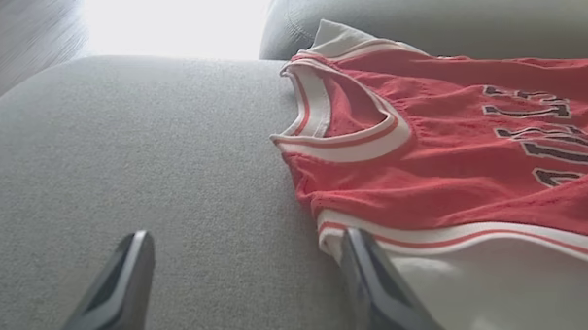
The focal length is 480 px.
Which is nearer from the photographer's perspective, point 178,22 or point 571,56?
point 571,56

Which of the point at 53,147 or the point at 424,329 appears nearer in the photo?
the point at 424,329

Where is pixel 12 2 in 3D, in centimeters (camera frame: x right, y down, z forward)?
(-100.5, -58.6, 164.0)

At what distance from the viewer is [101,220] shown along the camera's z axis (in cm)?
24.4

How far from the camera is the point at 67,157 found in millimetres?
293

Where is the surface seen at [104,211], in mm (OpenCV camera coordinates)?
(-104, 25, 251)

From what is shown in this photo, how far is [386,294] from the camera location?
8.2 cm

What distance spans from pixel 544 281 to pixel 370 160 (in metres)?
0.109

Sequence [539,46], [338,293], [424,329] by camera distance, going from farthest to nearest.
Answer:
1. [539,46]
2. [338,293]
3. [424,329]

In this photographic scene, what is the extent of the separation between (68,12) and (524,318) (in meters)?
1.749

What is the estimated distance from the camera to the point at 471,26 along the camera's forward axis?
637mm

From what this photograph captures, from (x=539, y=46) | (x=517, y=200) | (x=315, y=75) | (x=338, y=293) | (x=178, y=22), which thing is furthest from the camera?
(x=178, y=22)

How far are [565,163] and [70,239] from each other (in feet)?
0.940

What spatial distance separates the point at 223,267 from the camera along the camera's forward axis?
0.728 ft

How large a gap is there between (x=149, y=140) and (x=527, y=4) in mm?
598

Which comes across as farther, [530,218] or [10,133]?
[10,133]

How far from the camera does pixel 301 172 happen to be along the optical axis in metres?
0.256

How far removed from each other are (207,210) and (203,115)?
0.108m

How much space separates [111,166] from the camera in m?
0.285

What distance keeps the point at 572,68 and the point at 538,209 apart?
0.220 metres

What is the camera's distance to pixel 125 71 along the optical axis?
41.5cm

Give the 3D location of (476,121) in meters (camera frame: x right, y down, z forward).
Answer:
(0.125, -0.029, 0.344)

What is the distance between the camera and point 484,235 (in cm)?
22.1
